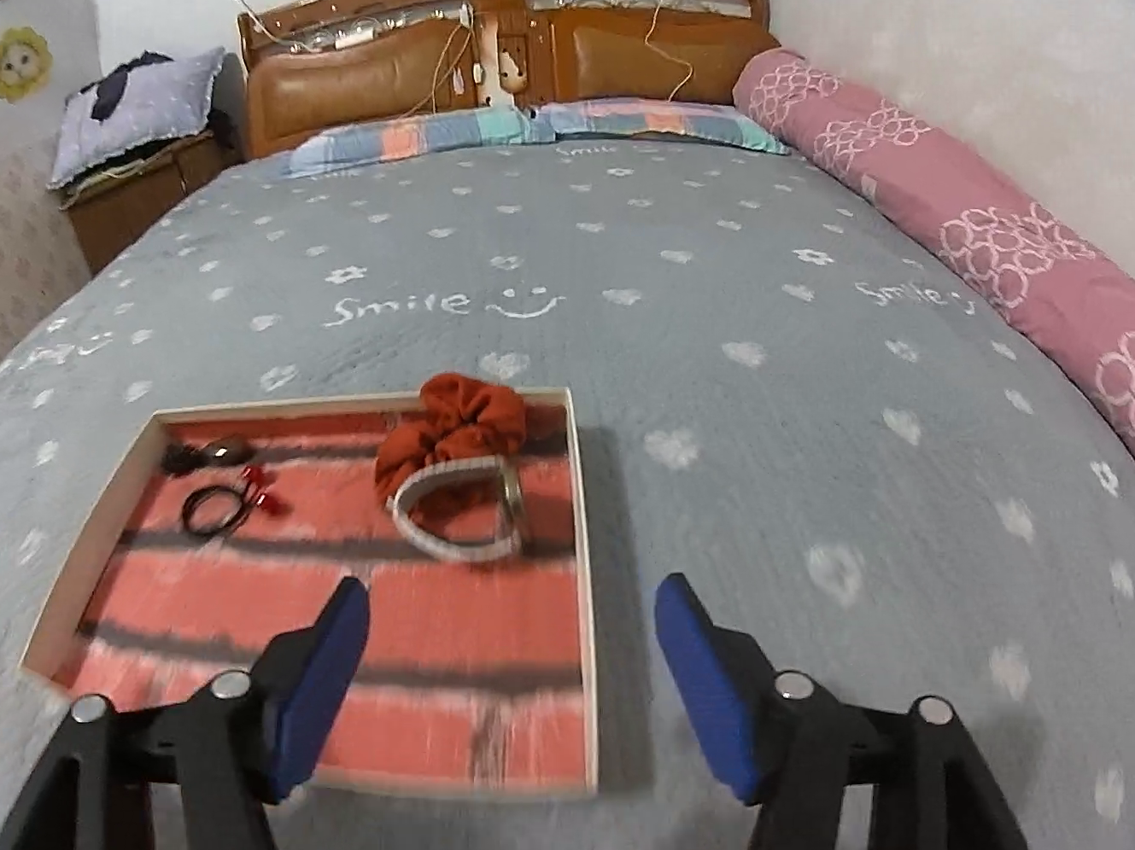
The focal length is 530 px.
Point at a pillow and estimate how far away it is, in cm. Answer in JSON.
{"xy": [582, 118], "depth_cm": 111.5}
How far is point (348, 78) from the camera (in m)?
1.28
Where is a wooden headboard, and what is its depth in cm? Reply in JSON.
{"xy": [539, 41], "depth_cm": 124.1}
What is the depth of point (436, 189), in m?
0.84
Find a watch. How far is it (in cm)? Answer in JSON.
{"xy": [491, 468], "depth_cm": 27.9}
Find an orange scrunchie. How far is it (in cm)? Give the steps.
Position in the image: (472, 418)
Opposite edges: (378, 451), (521, 397)
Apparent size = sqrt((521 - 378)**2 + (451 - 397)**2) = 153 px
Physical size ~ 8.9 cm
Distance from the camera = focal length * physical size / apparent size = 530 * 8.9 / 153 = 30.8 cm
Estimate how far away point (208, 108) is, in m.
1.22
